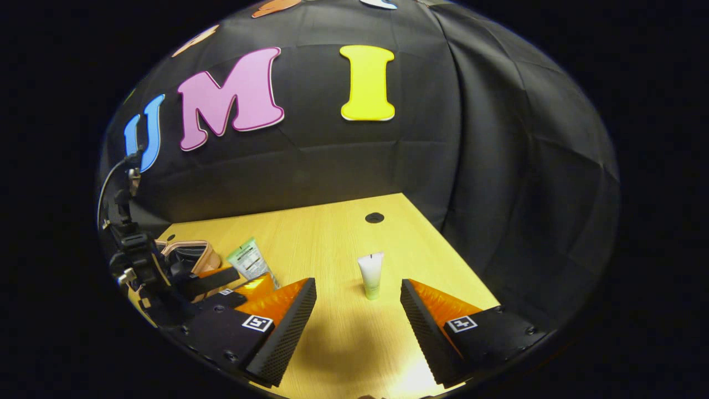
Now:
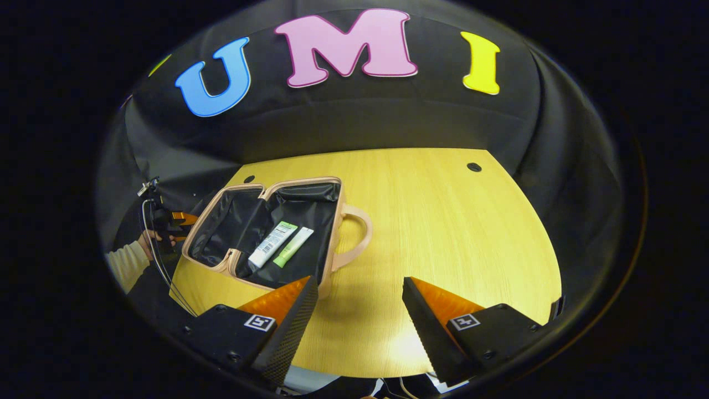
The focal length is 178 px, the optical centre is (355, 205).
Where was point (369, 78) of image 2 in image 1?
[239, 134]
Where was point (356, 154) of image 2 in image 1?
[253, 216]
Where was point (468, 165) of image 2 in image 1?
[368, 216]
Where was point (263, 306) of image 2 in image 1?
on the gripper
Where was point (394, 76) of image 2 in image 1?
[261, 127]
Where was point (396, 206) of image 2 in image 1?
hidden
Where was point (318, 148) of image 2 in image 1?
[218, 211]
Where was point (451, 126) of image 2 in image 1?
[341, 172]
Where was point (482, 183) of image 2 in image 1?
[380, 237]
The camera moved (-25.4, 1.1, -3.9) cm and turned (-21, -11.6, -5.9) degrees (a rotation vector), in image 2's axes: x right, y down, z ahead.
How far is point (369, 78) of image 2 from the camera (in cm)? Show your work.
Same point in image 1: (239, 134)
Lens distortion: too large to triangulate
Depth ≈ 37.5 cm
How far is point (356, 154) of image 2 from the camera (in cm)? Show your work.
Same point in image 1: (253, 216)
Lens distortion: too large to triangulate
Depth ≈ 66.2 cm
